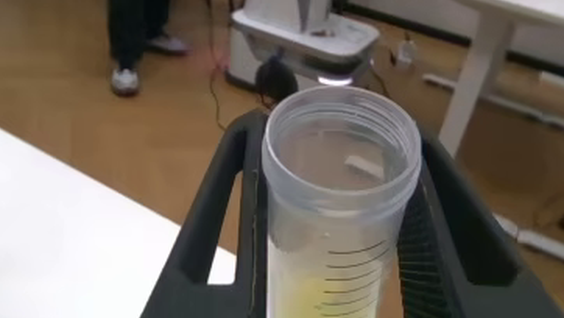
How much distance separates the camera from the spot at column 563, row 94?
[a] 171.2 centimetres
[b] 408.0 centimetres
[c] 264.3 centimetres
c
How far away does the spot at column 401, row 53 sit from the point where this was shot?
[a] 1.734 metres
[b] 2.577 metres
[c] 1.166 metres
b
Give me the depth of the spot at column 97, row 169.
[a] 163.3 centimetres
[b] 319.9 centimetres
a
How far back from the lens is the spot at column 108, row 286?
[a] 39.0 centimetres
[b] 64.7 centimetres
a
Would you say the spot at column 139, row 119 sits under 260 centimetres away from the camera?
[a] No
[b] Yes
b
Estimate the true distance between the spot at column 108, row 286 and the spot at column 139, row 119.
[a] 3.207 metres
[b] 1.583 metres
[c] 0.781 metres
b
